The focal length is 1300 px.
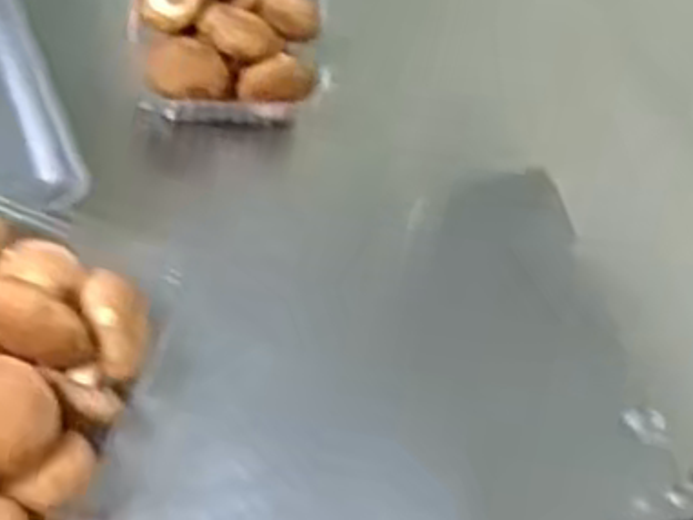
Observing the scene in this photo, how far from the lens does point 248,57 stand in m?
0.78

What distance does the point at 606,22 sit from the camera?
3.768ft

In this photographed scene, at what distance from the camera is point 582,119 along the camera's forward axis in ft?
3.85

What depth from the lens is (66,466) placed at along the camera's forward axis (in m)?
0.49

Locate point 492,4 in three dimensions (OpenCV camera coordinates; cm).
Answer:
(12.5, -22.5, 118.2)

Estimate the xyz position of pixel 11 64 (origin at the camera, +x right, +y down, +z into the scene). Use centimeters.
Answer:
(-17.8, -10.5, 67.8)

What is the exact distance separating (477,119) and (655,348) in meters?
0.25

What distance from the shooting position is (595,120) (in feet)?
3.83

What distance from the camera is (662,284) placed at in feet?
3.78

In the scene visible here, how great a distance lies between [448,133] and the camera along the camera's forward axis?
1.21 meters

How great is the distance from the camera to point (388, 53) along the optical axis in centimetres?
118.4

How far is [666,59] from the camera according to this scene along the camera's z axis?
1.13 meters

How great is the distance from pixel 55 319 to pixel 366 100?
2.417 feet

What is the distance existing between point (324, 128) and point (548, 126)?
0.20m

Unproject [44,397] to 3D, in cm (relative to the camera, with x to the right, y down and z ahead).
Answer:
(-11.2, 5.1, 47.5)

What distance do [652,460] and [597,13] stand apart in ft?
2.16
